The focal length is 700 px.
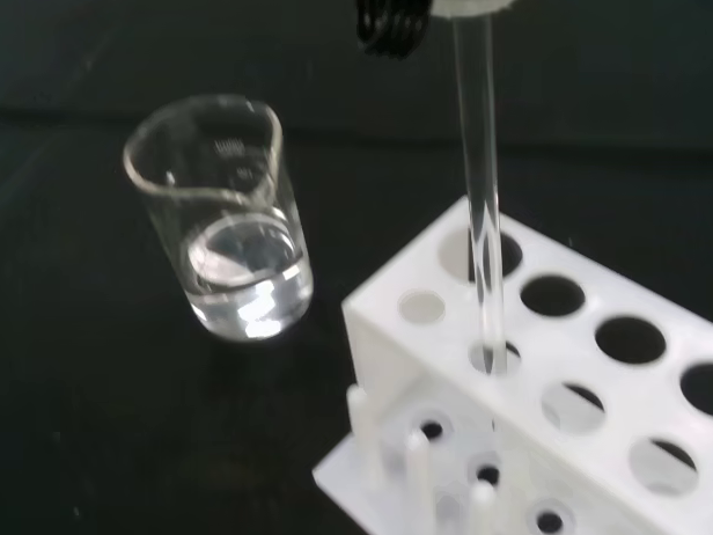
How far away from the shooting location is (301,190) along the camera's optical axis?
425 mm

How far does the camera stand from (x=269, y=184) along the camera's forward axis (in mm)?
288

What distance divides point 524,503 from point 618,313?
8.9 cm

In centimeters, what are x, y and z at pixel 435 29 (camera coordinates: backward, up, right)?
(-52.9, 17.8, 5.9)

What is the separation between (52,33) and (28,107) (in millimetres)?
104

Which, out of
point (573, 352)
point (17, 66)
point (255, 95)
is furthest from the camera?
point (17, 66)

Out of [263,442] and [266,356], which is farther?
[266,356]

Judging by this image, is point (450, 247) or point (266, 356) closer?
point (450, 247)

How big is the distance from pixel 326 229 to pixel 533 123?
15.1 cm

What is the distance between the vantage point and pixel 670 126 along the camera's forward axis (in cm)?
42.7

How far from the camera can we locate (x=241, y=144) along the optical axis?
0.340 m

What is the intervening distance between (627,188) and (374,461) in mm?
224

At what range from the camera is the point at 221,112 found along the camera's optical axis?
327 millimetres

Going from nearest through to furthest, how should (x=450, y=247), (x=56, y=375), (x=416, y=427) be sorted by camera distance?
(x=450, y=247), (x=416, y=427), (x=56, y=375)

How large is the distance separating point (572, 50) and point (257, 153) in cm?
26.5

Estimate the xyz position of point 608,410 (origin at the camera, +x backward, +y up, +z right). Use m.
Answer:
(-0.210, -0.042, 0.074)

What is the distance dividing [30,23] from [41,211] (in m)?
0.249

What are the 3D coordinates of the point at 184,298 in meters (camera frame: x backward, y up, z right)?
(-0.377, -0.016, -0.091)

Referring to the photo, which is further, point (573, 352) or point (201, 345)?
point (201, 345)

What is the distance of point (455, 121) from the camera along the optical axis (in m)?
0.454

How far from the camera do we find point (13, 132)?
1.628 ft

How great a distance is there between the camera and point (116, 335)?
14.41 inches

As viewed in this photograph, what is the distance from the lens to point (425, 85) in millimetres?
483
